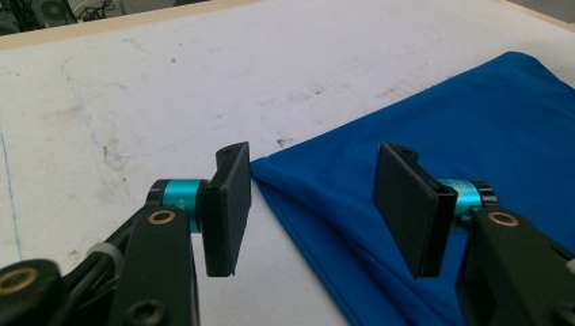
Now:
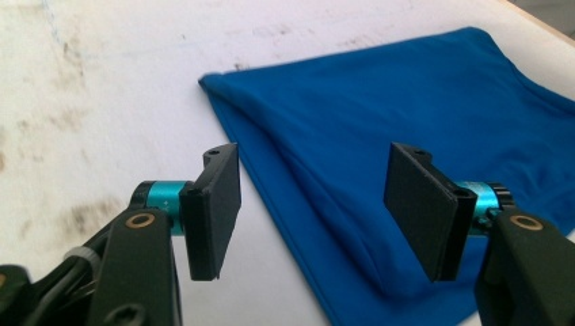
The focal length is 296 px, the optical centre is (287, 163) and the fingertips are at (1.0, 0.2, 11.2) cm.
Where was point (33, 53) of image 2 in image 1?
[75, 164]
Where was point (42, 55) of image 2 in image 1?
[84, 164]
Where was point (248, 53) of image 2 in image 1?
[288, 124]
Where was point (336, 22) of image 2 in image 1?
[369, 70]
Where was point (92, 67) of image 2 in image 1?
[134, 169]
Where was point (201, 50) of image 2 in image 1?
[239, 129]
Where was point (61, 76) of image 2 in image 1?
[105, 187]
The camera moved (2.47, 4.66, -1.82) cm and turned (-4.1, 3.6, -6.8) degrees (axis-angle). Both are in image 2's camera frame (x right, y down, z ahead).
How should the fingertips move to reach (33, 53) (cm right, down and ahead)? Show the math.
Match in image 1: (75, 164)
Lens distortion: small
Without the rotation = (75, 164) rotated by (4.1, -3.6, 6.8) degrees = (47, 115)
Disparity in y = 115 - 53 = 62 px
Pixels from centre = 115 - 163 = -48 px
Depth = (focal length × move down - pixels from centre × move ahead) / disparity = (296 × 4.66 - (-48) × (-1.82)) / 62 = (1379.36 - 87.36) / 62 = 1292 / 62 = 20.8 cm
Right of the camera ≈ -18.1 cm
Down from the camera ≈ -7.8 cm
Offset = (right, down, depth) - fingertips = (-18.1, -7.8, 20.8) - (1.0, 0.2, 11.2) = (-19.1, -8.0, 9.6) cm
Between the fingers? no
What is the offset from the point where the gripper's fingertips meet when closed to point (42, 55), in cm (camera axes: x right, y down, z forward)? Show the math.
Match in image 1: (84, 164)
Lens distortion: small
Without the rotation = (84, 164) rotated by (4.1, -3.6, 6.8) degrees = (57, 116)
Disparity in y = 116 - 55 = 61 px
Pixels from centre = 116 - 163 = -47 px
Depth = (focal length × move down - pixels from centre × move ahead) / disparity = (296 × 4.66 - (-47) × (-1.82)) / 61 = (1379.36 - 85.54) / 61 = 1293.82 / 61 = 21.2 cm
Right of the camera ≈ -17.8 cm
Down from the camera ≈ -7.8 cm
Offset = (right, down, depth) - fingertips = (-17.8, -7.8, 21.2) - (1.0, 0.2, 11.2) = (-18.8, -8.0, 10.0) cm
Between the fingers? no
